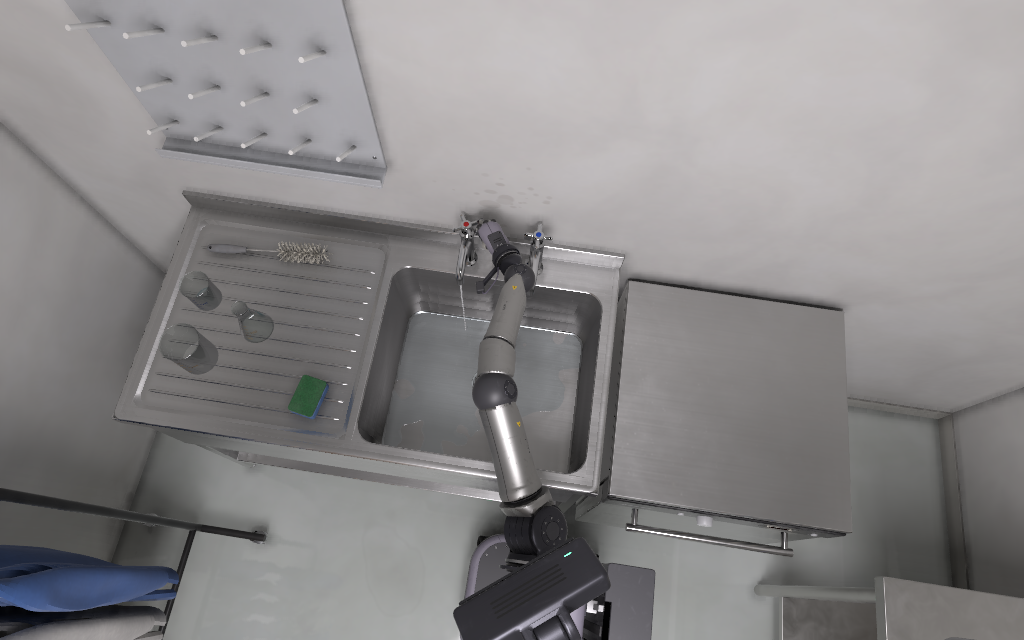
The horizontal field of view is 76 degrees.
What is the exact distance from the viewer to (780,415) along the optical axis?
170.8 cm

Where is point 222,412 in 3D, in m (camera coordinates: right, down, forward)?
(-0.715, 0.228, 1.631)

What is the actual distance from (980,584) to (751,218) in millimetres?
1710

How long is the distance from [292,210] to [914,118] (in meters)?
1.43

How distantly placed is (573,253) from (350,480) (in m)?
1.29

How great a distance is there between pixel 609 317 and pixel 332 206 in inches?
31.00

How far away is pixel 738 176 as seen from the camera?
1.37m

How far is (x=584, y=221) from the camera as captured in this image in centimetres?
162.3

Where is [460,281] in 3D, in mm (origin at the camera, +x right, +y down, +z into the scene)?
(-129, -96, 1651)

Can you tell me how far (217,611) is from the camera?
7.476 feet

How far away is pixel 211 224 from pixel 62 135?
1.274 ft

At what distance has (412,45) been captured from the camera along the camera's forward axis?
1.16m

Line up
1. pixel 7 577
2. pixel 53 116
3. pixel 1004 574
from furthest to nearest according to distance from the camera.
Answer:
pixel 1004 574
pixel 53 116
pixel 7 577

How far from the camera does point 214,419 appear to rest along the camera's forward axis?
161.8 centimetres

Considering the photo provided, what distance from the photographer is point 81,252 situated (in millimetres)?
1946

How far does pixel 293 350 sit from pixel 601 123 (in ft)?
3.15

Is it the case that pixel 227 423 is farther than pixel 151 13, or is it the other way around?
pixel 227 423

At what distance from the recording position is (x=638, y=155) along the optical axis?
1.35 m

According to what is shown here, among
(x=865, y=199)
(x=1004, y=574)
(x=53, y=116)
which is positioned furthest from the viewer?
(x=1004, y=574)

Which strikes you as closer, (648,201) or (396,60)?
(396,60)

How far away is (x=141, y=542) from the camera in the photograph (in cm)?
235.4

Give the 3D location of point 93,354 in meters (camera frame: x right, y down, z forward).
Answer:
(-1.310, 0.108, 2.068)

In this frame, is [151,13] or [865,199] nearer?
[151,13]
